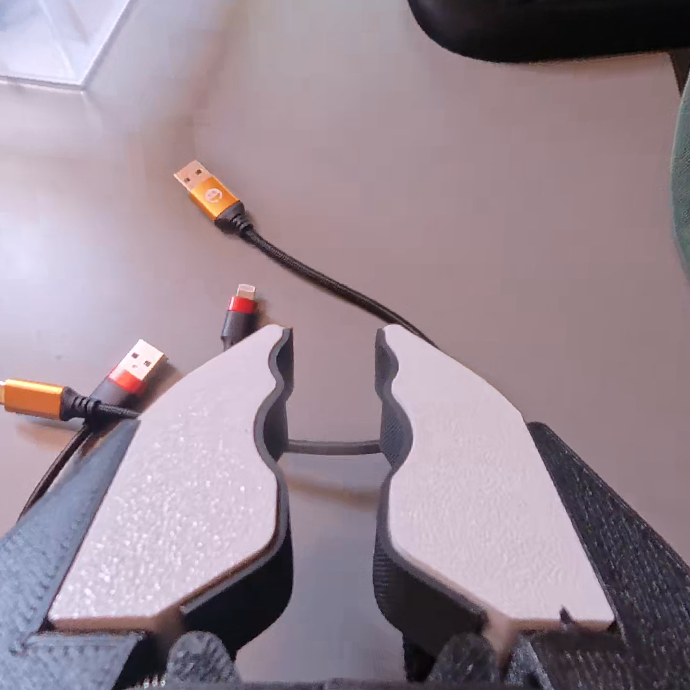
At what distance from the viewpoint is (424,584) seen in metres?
0.07

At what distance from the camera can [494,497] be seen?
0.08 m

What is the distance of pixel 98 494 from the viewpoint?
78mm

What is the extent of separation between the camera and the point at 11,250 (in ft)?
0.72

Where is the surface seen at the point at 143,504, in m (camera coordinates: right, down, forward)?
(-0.030, 0.024, 0.076)

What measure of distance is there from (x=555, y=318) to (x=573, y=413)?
39 millimetres

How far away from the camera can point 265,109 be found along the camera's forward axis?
0.842ft

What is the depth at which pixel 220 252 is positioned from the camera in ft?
0.72

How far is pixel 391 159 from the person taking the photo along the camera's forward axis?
24.2 centimetres

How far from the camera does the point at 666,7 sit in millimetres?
262

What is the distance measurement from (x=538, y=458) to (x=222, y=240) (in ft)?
0.56

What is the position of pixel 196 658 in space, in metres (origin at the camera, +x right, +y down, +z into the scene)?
(-0.016, 0.035, 0.056)

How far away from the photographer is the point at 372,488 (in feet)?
0.57

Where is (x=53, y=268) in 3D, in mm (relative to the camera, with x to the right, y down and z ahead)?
(-119, -31, 215)
